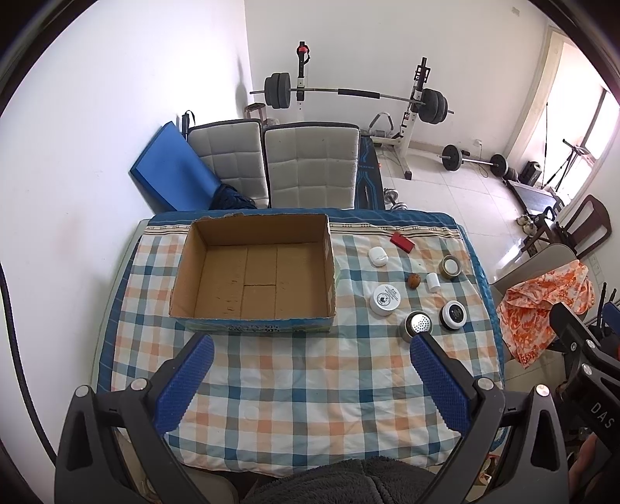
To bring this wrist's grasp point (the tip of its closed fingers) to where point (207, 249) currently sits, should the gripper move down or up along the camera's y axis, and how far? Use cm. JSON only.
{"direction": "up", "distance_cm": 7.1}

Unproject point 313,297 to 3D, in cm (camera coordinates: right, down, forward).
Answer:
(0.5, 8.1, 53.6)

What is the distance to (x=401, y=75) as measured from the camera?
1.492 m

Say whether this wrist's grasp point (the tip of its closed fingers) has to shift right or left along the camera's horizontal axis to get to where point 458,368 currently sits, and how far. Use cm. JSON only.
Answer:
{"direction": "right", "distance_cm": 6.1}

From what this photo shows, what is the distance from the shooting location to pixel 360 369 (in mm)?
451

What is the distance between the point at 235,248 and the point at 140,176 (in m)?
0.482

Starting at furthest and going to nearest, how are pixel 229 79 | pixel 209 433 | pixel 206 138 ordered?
pixel 229 79 > pixel 206 138 > pixel 209 433

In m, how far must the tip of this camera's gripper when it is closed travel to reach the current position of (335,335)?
0.384

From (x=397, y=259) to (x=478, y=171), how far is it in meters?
2.494

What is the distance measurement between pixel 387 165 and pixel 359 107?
0.625 m

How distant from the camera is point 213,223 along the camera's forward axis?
21.04 inches

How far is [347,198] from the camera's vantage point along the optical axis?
41.63 inches

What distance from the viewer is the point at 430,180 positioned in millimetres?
1909

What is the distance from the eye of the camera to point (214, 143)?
3.022 feet

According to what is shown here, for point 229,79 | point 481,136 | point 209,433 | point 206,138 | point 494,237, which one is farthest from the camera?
point 481,136

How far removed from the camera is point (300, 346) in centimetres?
47.7

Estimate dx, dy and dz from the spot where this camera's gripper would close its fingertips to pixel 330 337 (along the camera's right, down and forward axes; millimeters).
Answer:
(43, 125, 358)

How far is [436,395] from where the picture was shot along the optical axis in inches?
3.22

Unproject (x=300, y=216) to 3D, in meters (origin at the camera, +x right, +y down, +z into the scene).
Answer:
(-0.024, -0.105, 0.536)

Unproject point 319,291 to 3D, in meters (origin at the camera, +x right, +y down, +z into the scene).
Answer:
(0.020, 0.067, 0.545)

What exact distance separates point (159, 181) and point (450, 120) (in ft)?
8.489

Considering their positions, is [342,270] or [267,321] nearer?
[267,321]

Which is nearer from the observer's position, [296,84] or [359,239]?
[359,239]

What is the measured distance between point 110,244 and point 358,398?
2.748ft

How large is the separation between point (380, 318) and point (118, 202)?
2.873ft

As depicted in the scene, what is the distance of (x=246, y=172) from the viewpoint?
3.398ft

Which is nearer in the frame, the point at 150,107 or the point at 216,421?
the point at 216,421
